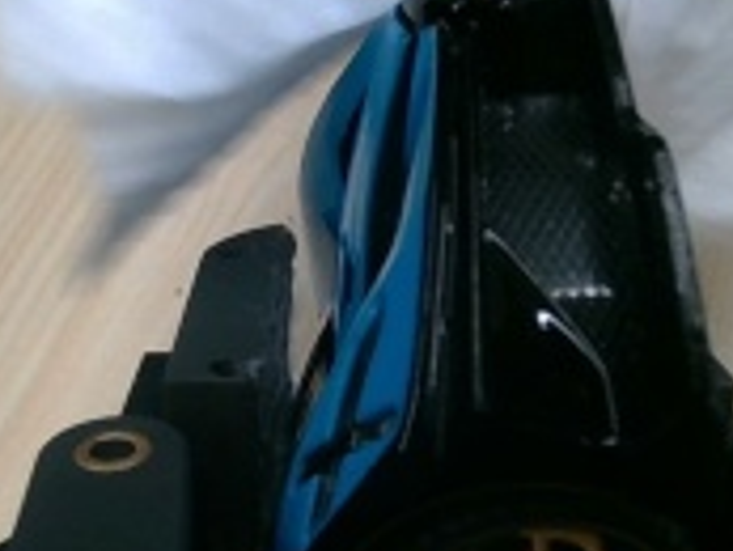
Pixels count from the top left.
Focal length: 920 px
- Can you tell how far the point at [57, 27] is from the camera in inches?
- about 3 in
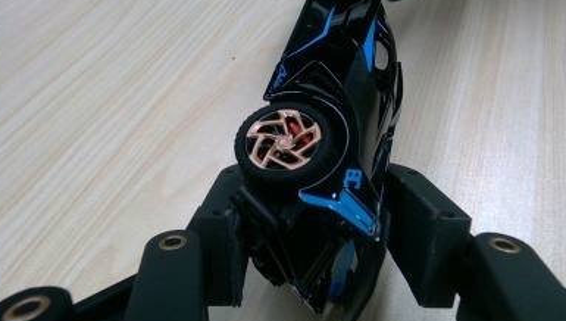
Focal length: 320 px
- Can you tell how far the point at [422, 239] is from the camera in inches?
- about 3 in
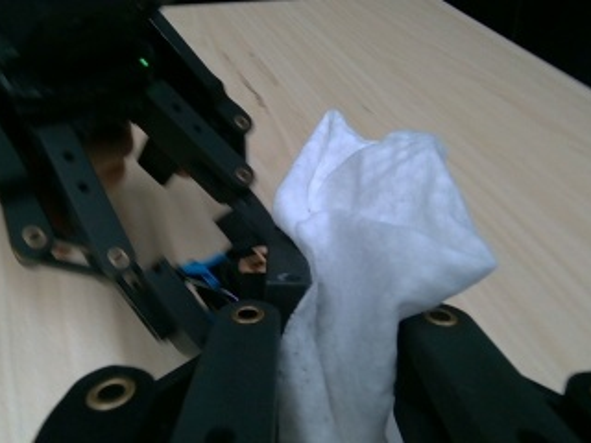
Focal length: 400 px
- Can you tell how far the white wipe at pixel [361, 268] is from the camera in inches?
- about 3 in
